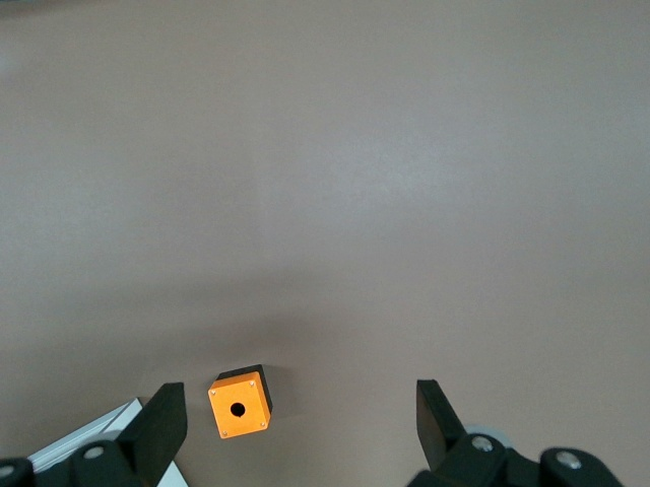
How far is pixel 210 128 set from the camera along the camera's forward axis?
603mm

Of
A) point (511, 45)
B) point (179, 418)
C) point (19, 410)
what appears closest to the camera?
point (179, 418)

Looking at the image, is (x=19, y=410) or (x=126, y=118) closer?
(x=126, y=118)

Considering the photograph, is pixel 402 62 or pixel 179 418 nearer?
pixel 179 418

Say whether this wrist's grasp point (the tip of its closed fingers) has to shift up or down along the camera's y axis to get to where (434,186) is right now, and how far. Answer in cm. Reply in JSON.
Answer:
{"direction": "up", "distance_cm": 15.1}

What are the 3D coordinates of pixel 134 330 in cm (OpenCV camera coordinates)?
(-31.2, 13.8, 63.2)

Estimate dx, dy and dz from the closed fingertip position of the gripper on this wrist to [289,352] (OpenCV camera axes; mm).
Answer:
(-50, 113, 469)

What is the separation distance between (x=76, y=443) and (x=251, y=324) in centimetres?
30.9

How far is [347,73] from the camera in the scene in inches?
23.39

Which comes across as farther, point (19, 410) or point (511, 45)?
point (19, 410)

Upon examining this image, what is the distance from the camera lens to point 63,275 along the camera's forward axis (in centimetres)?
62.6

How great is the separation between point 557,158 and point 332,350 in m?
0.461

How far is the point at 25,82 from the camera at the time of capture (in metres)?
0.601

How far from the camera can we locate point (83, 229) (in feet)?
2.032

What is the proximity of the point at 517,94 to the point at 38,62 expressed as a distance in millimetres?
736

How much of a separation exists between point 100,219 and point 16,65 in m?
0.264

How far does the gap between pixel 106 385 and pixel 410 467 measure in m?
0.521

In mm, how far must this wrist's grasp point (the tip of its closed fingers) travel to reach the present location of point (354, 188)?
472

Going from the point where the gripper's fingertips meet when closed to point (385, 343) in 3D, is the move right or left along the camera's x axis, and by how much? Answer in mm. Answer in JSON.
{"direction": "right", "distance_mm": 103}

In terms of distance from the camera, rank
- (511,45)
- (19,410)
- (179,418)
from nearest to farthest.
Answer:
(179,418)
(511,45)
(19,410)

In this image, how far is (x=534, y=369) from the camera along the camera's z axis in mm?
630

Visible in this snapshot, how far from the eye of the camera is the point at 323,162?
1.989 feet

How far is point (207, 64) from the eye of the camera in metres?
0.595

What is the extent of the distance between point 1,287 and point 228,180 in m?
0.409

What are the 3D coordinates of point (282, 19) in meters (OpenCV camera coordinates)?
(-0.067, -0.340, 0.588)

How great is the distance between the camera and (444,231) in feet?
2.012

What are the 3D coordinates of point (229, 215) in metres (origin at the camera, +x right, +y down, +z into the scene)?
(-0.154, -0.046, 0.615)
